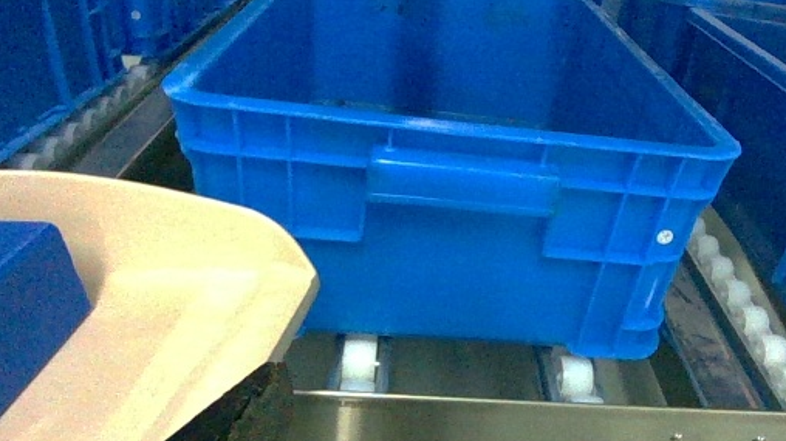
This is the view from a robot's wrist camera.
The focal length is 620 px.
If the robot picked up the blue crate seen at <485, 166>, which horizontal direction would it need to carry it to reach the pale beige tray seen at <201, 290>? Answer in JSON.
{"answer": "left"}

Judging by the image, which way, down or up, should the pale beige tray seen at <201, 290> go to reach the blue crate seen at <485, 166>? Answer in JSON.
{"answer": "up"}

